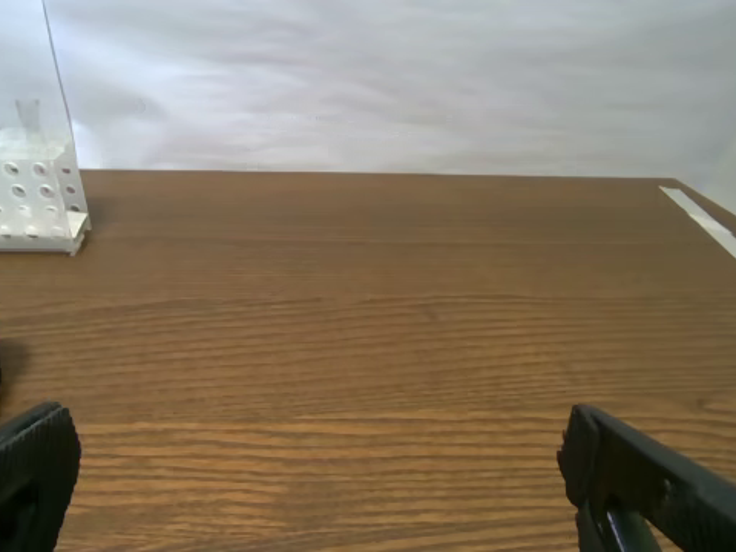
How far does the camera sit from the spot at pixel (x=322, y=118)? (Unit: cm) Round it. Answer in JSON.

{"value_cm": 59}

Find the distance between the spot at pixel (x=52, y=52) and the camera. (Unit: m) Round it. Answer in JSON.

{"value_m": 0.49}

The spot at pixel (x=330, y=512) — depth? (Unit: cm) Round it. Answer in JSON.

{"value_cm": 26}

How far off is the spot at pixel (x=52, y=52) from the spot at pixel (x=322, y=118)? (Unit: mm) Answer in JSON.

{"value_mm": 295}

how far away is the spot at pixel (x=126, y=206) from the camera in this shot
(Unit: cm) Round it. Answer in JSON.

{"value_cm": 50}

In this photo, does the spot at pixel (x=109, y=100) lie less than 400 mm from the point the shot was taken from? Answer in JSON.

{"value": false}

